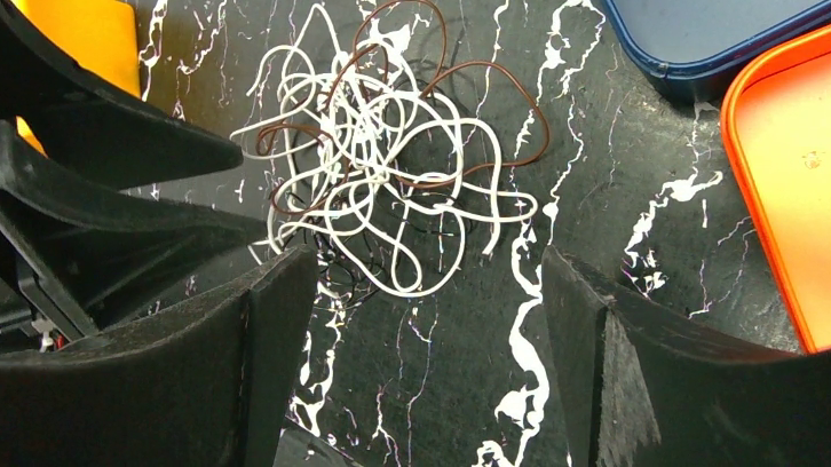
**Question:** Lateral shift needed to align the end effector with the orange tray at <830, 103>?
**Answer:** 14.3cm right

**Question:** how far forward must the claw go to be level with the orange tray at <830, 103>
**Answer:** 5.3cm

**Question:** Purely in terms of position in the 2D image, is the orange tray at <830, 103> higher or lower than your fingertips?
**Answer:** higher

